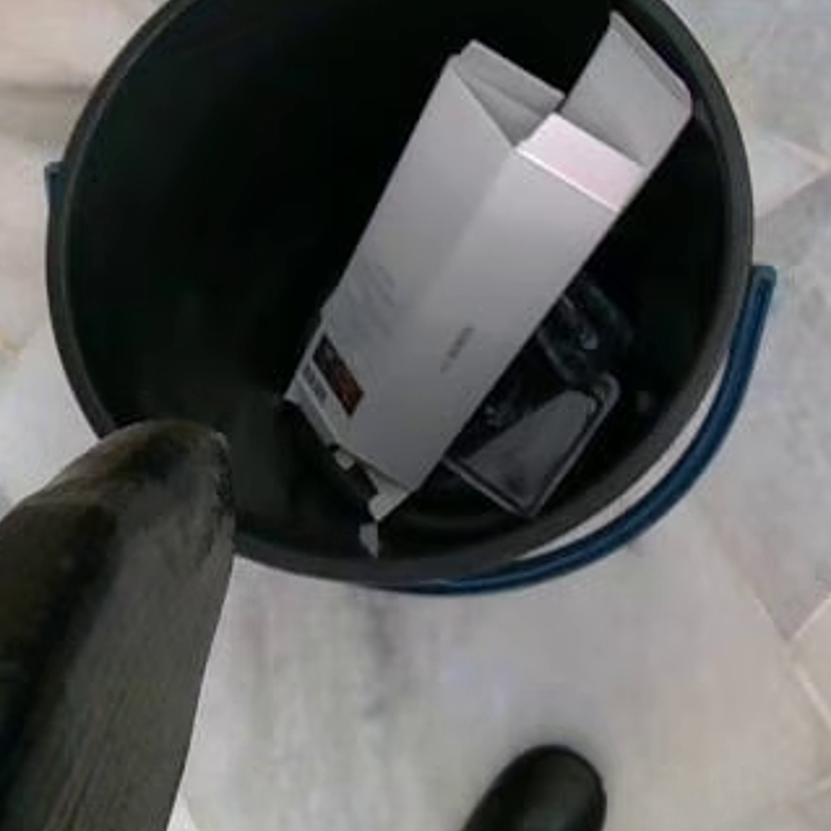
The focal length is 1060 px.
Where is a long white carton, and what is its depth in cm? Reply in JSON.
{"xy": [511, 181], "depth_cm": 48.2}
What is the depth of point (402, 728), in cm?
66.6
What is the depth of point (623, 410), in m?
0.668
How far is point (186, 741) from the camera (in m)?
0.091
